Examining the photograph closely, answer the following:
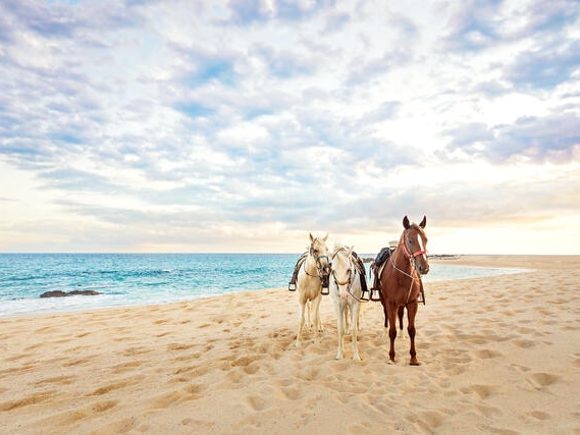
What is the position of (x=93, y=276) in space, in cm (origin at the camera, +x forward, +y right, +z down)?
(3624, -2343, 711)

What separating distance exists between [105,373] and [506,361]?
684cm

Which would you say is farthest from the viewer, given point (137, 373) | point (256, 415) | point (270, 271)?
point (270, 271)

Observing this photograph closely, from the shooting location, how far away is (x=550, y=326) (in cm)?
731

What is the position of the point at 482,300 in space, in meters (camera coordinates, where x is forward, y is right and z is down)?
(11.54, 6.98, 3.03)

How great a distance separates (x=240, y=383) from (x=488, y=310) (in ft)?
27.6

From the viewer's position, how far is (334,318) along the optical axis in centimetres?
1004

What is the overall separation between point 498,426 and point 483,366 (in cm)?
197

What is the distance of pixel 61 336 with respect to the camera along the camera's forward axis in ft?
26.5

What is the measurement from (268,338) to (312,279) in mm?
1945

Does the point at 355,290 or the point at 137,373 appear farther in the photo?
the point at 355,290

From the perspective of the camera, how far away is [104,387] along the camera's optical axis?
4.57 meters

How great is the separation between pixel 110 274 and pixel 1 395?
39925 mm

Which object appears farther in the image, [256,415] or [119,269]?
[119,269]

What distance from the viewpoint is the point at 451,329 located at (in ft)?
25.1

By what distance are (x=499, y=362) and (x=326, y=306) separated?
27.2 ft

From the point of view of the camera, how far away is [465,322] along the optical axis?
27.1 ft

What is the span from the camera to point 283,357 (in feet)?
19.7

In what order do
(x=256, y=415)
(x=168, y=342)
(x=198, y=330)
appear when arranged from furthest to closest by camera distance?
(x=198, y=330)
(x=168, y=342)
(x=256, y=415)

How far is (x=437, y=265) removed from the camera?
45.4 meters

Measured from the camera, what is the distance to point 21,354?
6.51 metres

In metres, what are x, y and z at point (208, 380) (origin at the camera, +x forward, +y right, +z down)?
(4.81, -1.28, 2.55)

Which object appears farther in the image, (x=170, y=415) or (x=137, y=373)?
(x=137, y=373)
